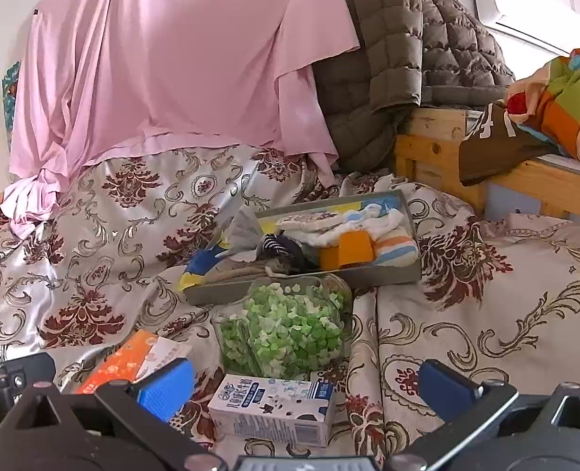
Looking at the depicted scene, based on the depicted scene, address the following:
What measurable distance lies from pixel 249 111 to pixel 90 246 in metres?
0.688

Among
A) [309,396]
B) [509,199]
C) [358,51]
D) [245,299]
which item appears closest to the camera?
[309,396]

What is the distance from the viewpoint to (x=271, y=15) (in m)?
1.047

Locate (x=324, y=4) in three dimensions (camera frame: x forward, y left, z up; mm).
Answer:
(817, -86, 648)

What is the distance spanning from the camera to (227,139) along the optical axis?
3.117 ft

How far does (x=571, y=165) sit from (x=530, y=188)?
8.0cm

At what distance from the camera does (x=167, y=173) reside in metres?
0.815

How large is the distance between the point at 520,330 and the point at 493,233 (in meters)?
0.250

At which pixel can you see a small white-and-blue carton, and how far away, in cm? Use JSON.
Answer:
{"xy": [274, 410], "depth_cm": 27.9}

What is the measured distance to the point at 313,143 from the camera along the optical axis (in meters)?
0.883

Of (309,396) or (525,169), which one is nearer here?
(309,396)

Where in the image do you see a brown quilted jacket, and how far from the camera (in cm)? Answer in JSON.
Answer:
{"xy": [401, 53], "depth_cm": 69.1}

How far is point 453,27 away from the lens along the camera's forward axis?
775 mm

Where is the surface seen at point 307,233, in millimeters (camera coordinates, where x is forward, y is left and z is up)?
(496, -24, 2)

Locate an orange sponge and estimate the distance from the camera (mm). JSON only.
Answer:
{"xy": [352, 248], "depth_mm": 432}

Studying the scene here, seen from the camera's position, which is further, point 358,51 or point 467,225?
point 358,51

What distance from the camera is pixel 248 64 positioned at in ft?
3.566

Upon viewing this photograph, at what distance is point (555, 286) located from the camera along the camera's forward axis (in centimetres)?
26.4

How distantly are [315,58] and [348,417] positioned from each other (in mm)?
857

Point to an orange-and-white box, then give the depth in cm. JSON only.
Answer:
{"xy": [132, 360], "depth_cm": 33.2}

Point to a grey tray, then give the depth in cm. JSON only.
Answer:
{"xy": [383, 274], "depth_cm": 43.5}

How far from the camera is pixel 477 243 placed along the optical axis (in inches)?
14.75
